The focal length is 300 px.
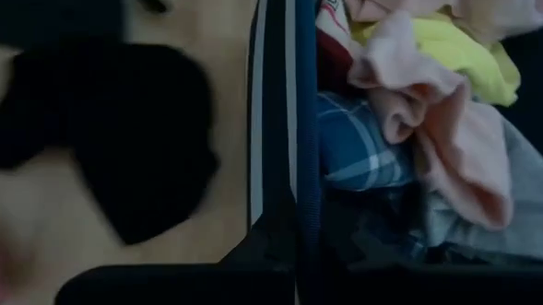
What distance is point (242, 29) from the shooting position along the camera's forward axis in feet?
1.220

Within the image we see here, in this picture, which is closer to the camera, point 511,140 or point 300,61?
point 300,61

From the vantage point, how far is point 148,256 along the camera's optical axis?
27.5cm

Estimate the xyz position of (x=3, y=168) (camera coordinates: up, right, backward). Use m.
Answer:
(-0.013, -0.231, -0.252)

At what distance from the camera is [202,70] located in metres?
0.340

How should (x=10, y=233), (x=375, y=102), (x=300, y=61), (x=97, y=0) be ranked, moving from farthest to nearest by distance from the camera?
(x=97, y=0) > (x=10, y=233) > (x=375, y=102) > (x=300, y=61)

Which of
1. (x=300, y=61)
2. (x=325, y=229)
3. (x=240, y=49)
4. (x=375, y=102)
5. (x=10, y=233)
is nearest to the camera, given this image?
(x=325, y=229)

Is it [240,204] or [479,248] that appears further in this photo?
[240,204]

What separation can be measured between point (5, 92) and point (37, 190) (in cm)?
9.5

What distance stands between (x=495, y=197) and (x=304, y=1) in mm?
153

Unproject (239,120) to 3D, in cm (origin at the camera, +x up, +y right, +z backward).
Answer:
(3.7, -3.7, -34.1)

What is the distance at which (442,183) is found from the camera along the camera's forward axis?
0.169 meters

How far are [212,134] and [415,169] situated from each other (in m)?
0.212

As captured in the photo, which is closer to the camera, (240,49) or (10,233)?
(10,233)

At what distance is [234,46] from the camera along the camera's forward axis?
0.362 m

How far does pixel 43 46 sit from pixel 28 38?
0.013 meters

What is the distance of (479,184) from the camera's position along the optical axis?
0.164 metres

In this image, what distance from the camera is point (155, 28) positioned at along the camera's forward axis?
332mm

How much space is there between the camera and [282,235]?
0.225 ft

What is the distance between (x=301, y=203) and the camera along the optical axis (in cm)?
8.7

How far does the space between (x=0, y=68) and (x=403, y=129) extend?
1.134 feet

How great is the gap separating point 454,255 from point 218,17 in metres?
0.343

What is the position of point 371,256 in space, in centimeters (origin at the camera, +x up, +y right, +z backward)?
(-2.1, 2.0, -6.0)
